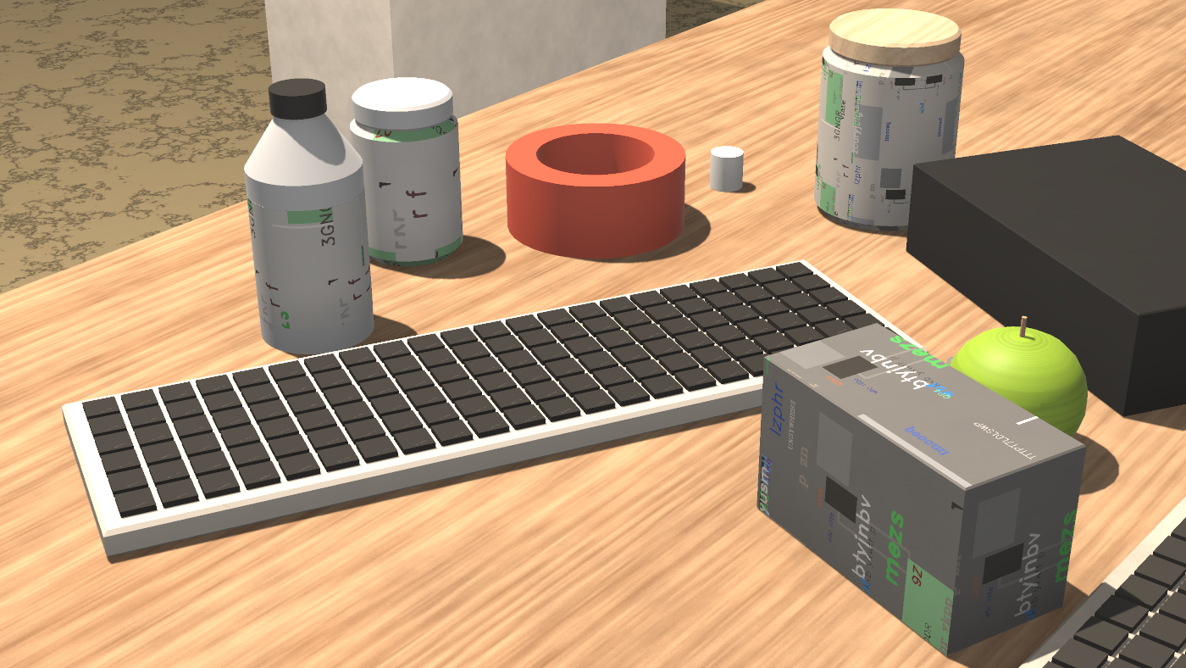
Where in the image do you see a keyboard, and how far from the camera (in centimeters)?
(440, 403), 83.3 centimeters

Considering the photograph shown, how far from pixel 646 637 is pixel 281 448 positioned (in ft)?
0.70

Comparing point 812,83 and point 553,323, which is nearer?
point 553,323

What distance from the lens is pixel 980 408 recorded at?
694 millimetres

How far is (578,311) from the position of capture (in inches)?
36.36

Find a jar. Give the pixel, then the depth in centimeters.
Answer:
(884,112), 102.5 centimeters

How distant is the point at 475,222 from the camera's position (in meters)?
1.08

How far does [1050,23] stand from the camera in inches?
58.49

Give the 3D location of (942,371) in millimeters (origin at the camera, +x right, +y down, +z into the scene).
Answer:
(153, 16, 723)

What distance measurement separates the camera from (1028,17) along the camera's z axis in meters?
1.50

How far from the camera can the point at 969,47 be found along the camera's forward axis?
1422 millimetres

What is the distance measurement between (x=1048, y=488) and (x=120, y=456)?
1.391 feet

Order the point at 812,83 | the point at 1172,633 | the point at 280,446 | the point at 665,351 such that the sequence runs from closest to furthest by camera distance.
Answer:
the point at 1172,633 < the point at 280,446 < the point at 665,351 < the point at 812,83

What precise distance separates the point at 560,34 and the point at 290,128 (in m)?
2.78

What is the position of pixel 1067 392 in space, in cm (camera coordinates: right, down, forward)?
(22.3, 2.7, 77.8)

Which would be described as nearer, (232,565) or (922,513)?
(922,513)

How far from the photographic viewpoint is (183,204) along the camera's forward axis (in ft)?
11.87

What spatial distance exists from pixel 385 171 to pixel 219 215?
0.538 feet

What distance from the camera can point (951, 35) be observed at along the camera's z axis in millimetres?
1025
